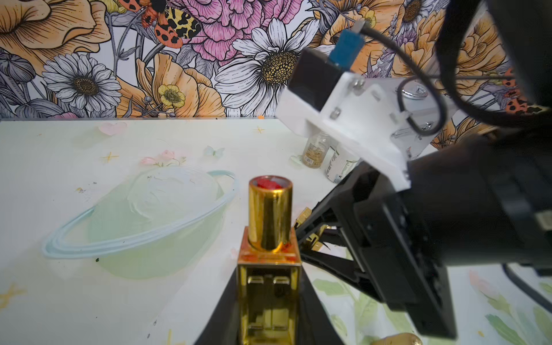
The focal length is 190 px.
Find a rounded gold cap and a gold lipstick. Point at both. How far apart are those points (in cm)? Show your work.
Rounded gold cap: pixel (271, 189), depth ≈ 6.8 cm
Gold lipstick: pixel (269, 259), depth ≈ 6.9 cm
Offset in the image plane ≈ 2.3 cm
Depth offset = 6.9 - 6.8 = 0.1 cm
Straight-line distance = √(offset in the image plane² + depth offset²) = √(2.3² + 0.1²) = 2.3 cm
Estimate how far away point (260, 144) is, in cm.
48.6
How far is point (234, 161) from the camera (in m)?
0.43
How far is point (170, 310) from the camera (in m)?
0.23
